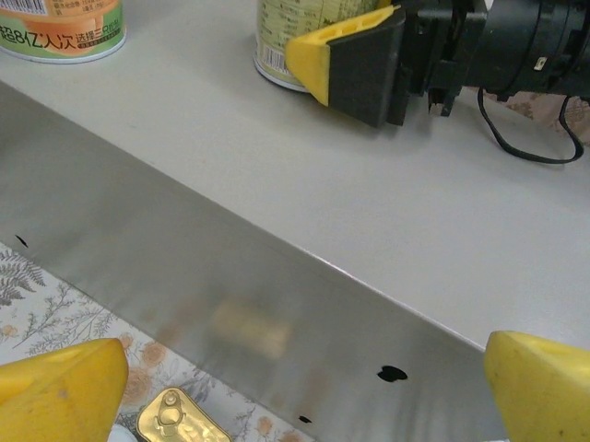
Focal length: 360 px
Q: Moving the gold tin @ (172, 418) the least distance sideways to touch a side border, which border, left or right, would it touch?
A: left
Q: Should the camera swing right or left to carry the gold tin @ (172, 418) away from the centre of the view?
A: right
